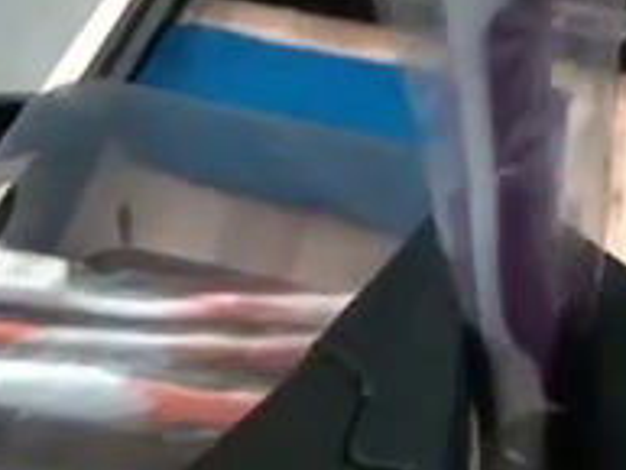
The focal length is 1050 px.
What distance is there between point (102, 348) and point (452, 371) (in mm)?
283

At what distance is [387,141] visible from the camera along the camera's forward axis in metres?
0.463

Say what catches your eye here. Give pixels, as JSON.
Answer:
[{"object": "wrapped toothbrush", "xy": [475, 1]}]

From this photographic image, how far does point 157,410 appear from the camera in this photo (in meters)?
0.339

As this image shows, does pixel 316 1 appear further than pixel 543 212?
Yes

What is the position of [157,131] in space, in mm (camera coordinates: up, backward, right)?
(46, -464, -67)

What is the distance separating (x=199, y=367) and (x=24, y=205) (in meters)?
0.089

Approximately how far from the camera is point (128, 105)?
461 millimetres

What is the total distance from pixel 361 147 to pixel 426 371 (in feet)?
1.279

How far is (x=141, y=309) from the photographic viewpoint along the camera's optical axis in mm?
366

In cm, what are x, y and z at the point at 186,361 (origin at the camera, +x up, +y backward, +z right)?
(-4.0, -35.4, -4.0)

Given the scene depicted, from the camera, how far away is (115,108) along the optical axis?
453 millimetres

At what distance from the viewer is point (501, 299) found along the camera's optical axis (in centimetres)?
8.6

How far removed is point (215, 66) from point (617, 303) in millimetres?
440

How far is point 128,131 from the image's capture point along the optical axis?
459 mm

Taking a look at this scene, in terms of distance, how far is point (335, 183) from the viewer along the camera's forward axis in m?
0.456
